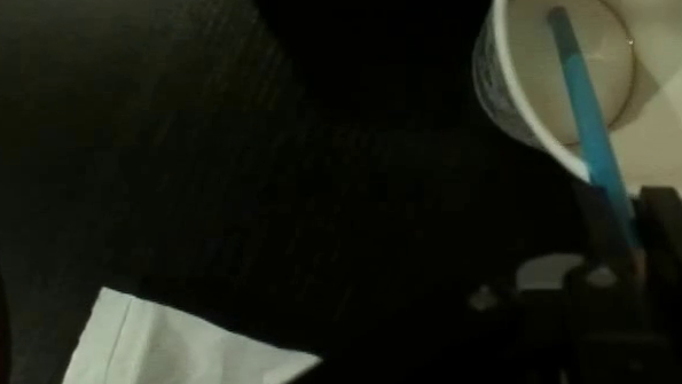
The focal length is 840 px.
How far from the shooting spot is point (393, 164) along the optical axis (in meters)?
0.298

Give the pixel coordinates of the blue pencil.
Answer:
(587, 99)

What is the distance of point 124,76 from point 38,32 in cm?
3.0

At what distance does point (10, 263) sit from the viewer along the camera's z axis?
0.288 meters

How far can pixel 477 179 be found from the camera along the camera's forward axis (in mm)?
300

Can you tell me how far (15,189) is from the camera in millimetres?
289

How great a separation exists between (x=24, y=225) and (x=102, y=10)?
0.074m

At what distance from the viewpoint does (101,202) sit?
290 millimetres

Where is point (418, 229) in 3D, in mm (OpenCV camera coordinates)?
(28, 13, 297)

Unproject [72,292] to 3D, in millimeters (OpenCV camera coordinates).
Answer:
(-85, 32, 289)

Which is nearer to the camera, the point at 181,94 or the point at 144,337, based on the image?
the point at 144,337

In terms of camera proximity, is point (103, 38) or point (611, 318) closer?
point (611, 318)

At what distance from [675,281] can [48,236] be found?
21.4 centimetres

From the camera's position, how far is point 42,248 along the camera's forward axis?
0.288 m

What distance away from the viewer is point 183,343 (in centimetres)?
27.3

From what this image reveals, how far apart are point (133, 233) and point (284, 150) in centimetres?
5.6

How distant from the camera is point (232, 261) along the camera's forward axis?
0.959 feet
